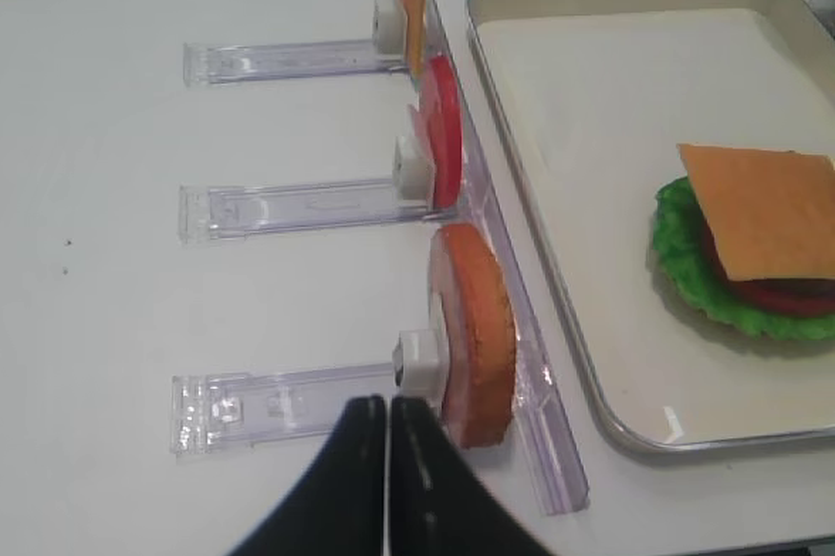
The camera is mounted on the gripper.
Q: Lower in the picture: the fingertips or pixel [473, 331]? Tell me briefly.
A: In the picture, the fingertips appear lower than pixel [473, 331].
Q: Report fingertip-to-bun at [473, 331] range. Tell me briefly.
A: About 142 millimetres straight-line.
